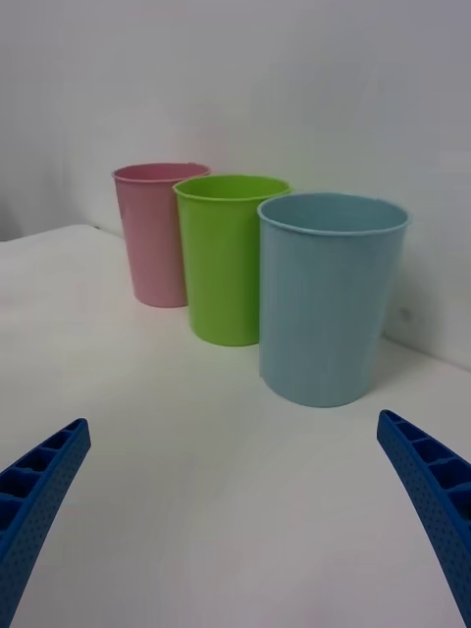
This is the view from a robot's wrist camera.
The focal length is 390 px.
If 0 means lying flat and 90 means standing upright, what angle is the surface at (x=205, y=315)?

88 deg

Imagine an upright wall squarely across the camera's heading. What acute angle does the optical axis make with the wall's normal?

30 deg

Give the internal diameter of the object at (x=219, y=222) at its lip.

15.9 cm

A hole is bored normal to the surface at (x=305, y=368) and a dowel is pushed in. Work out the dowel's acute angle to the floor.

0 deg

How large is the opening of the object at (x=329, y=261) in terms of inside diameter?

15.7 cm

